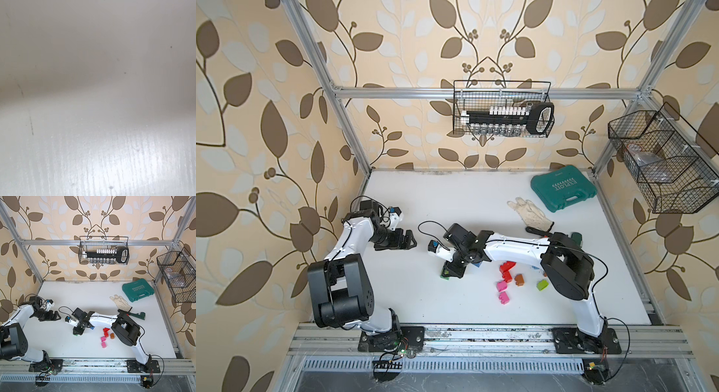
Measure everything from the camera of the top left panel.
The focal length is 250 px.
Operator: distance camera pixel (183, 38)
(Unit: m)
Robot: 0.177 metres
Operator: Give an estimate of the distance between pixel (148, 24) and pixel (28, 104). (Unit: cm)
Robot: 9.2 centimetres
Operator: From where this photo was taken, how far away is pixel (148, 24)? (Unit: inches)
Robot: 6.6 inches
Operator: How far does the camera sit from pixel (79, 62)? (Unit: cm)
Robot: 15.8 centimetres
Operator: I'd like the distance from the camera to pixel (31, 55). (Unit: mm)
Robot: 149 millimetres
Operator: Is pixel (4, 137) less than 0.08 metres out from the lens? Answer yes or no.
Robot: no
